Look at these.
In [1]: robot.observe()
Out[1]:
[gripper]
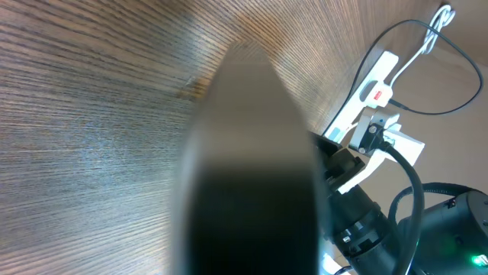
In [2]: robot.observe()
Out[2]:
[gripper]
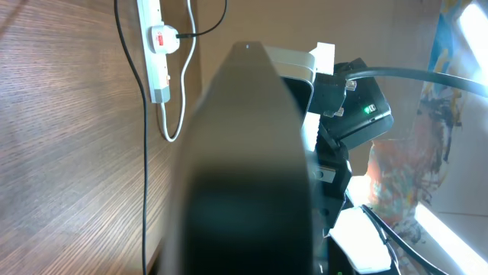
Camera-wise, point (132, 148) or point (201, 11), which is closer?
Point (132, 148)
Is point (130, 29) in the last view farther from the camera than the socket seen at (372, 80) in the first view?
No
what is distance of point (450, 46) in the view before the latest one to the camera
71.8 cm
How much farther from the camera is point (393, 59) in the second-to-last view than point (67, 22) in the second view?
19.4 cm
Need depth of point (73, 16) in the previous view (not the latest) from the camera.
9.8 cm
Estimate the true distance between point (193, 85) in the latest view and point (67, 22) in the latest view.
49.9 cm
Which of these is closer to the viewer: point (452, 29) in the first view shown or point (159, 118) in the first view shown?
Point (159, 118) in the first view shown
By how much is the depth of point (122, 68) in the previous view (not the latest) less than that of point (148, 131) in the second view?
36.6 cm
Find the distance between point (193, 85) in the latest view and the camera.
78.2 cm
